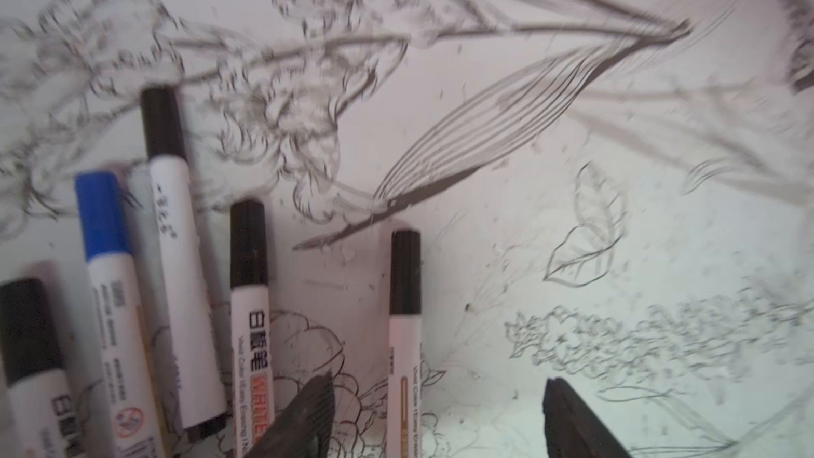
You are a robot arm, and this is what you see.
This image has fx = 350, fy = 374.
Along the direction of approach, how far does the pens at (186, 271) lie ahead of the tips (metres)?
Approximately 0.050 m.

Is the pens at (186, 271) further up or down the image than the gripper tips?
Up.

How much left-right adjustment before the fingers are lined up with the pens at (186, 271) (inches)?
Left 3.8 in.

